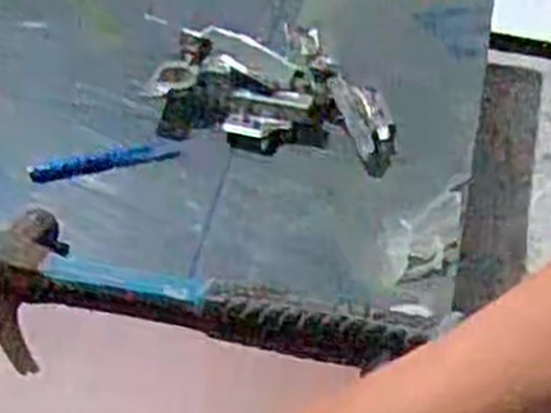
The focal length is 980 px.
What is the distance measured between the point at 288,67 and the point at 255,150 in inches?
2.38

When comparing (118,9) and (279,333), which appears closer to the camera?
(279,333)

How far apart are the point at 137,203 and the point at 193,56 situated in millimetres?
112

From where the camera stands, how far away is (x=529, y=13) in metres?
0.912

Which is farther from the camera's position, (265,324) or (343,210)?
(343,210)

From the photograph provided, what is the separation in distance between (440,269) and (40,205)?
257 mm

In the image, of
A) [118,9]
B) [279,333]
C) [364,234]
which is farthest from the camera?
[118,9]

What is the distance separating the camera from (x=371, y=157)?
2.152 ft

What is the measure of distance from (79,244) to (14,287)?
7.1cm

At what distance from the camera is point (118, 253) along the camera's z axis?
620mm

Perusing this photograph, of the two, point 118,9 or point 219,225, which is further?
point 118,9

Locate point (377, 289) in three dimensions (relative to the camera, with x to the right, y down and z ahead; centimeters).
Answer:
(6.3, 5.1, 59.7)

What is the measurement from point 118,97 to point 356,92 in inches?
6.37

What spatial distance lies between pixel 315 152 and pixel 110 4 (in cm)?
19.1

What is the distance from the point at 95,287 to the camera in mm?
552

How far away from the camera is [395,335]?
52.0cm

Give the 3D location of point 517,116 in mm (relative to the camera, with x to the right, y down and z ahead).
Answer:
(205, -76, 824)

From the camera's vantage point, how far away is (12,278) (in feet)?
1.828

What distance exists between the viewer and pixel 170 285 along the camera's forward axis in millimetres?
545

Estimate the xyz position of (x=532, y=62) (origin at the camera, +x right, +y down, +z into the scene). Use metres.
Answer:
(0.225, -0.127, 0.851)

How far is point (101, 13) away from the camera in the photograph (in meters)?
0.700

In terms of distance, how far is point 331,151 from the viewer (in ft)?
2.159

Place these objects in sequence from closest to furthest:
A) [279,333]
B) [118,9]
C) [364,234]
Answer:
[279,333], [364,234], [118,9]
